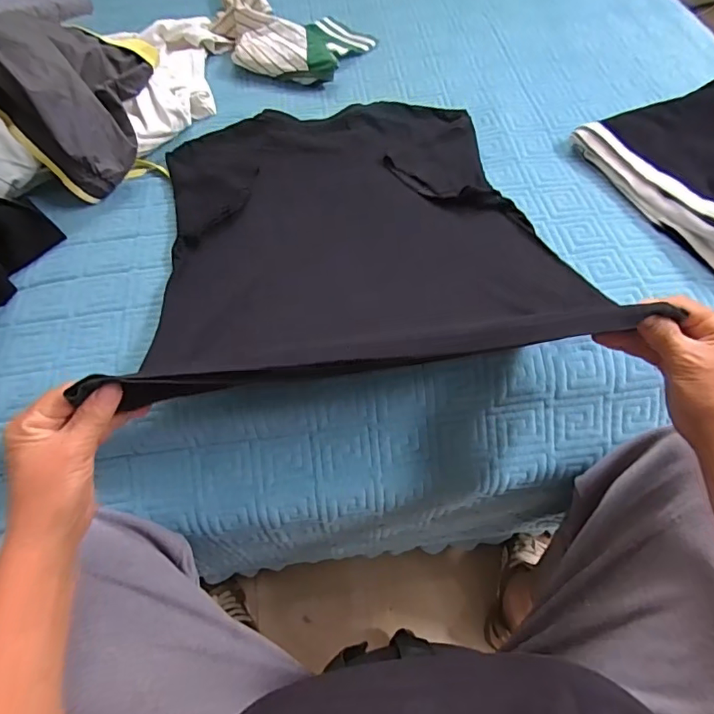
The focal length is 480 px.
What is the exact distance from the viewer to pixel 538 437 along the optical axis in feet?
1.81

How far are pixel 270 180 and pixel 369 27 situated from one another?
46.9 cm

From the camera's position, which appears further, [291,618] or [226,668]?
[291,618]

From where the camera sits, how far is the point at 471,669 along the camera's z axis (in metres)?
0.30

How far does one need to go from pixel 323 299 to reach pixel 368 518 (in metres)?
0.27

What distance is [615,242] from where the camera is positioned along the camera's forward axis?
2.013 feet

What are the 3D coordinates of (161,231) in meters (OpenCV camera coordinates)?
(-0.262, -0.169, 0.650)

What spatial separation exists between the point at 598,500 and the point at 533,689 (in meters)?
0.30

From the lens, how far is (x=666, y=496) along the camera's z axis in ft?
1.47

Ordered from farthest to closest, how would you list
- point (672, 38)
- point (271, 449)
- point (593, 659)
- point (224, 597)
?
point (672, 38)
point (224, 597)
point (271, 449)
point (593, 659)

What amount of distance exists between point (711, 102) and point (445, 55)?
1.421 feet

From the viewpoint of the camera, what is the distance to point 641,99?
76.8 cm

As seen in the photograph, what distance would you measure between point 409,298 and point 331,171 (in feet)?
0.96

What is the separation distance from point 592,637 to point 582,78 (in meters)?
0.84

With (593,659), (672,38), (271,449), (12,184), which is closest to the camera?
(593,659)

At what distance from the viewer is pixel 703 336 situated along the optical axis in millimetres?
395

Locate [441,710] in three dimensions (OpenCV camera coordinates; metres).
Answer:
(0.047, 0.195, 0.268)

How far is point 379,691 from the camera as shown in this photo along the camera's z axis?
0.28m

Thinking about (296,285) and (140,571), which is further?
(296,285)

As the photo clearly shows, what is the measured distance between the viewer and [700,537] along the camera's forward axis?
0.42 metres

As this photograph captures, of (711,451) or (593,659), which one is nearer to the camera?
(711,451)

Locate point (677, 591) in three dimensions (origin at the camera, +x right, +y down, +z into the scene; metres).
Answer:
(0.271, 0.198, 0.409)

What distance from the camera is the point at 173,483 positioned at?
0.53 m
